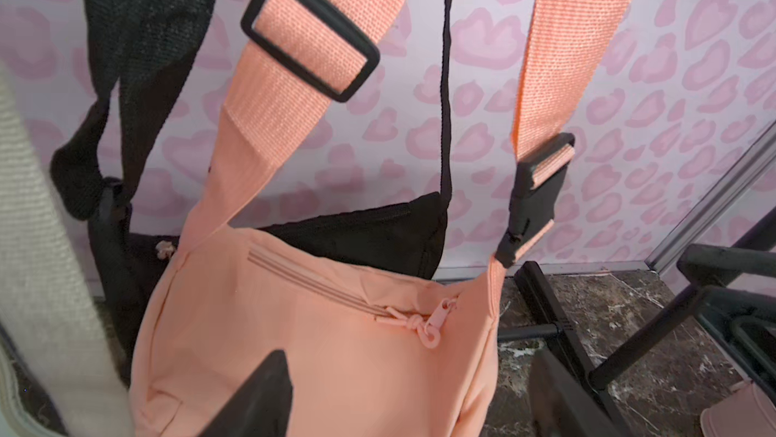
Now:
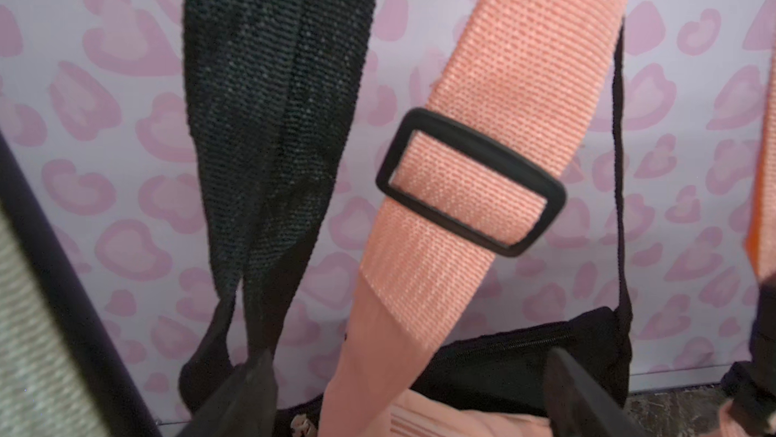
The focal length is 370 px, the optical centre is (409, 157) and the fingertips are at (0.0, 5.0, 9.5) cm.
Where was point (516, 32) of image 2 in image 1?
out of view
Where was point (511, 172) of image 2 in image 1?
[343, 33]
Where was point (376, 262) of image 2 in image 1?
[238, 99]
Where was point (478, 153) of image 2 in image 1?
[321, 13]
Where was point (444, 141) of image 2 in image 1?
out of view
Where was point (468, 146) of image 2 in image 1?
[314, 5]
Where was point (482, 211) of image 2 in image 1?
[321, 60]
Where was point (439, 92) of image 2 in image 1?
out of view
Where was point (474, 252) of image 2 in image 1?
[316, 98]
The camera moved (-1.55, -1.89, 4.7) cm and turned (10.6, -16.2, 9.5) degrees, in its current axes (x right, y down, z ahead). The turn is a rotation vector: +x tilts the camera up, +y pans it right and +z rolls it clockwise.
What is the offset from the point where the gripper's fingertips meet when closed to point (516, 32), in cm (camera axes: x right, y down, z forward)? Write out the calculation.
In image 1: out of view, so can't triangulate
Depth: about 8.3 cm
Right of the camera: about 2.4 cm
Down from the camera: about -2.6 cm
From the fingertips = (right, down, depth) - fingertips = (2.4, -2.6, 8.3) - (0.0, 5.0, 9.5) = (2.4, -7.6, -1.2) cm
Would the fingertips close on that exact spot? no
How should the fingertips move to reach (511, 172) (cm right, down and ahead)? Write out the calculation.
In image 1: (343, 33)
Lens distortion: small
Without the rotation = (343, 33) rotated by (-10.6, 16.2, -9.5) degrees = (436, 110)
Shift in x = 436 - 511 = -75 px
Pixels from centre = 436 - 409 = 27 px
Depth = (focal length * move right - pixels from centre * move ahead) / shift = (370 * (-1.55) - 27 * 4.7) / (-75) = (-573.5 - 126.9) / (-75) = -700.4 / (-75) = 9.3 cm
Right of the camera = (x - centre x) * depth / focal length = (511 - 409) * 9.3 / 370 = 2.6 cm
Down from the camera = (y - centre y) * depth / focal length = (172 - 157) * 9.3 / 370 = 0.4 cm
From the fingertips = (right, down, depth) - fingertips = (2.6, 0.4, 9.3) - (0.0, 5.0, 9.5) = (2.6, -4.6, -0.2) cm
Would the fingertips close on that exact spot? no
